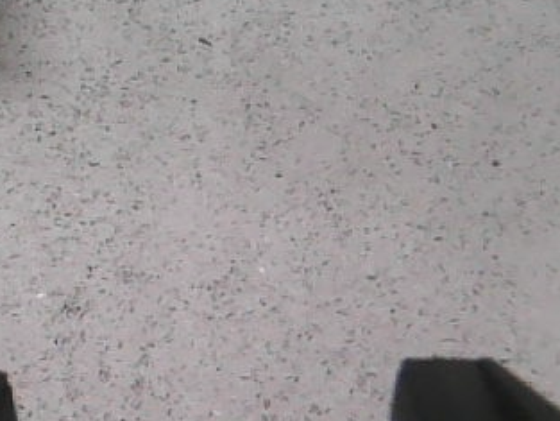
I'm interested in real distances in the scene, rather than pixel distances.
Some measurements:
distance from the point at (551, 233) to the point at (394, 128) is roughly 7.0 cm
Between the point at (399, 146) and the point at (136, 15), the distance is 12.6 cm.
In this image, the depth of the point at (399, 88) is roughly 36.7 cm.
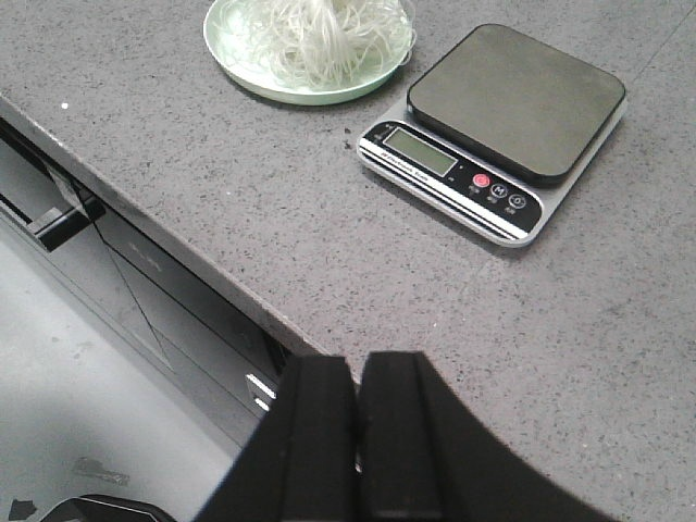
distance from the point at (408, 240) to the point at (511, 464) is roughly 30.5 cm
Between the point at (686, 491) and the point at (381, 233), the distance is 23.2 cm.
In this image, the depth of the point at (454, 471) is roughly 7.3 cm.
